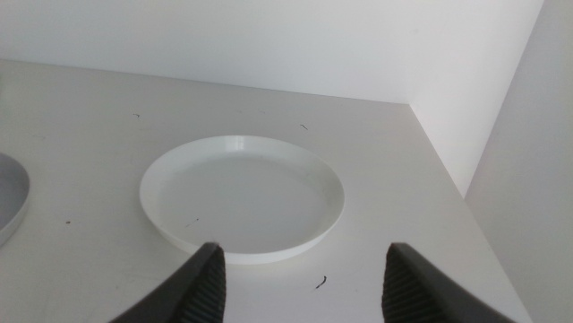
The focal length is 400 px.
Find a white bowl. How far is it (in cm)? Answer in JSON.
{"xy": [242, 193], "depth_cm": 39.3}
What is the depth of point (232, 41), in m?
0.599
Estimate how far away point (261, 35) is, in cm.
59.2
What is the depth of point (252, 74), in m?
0.626
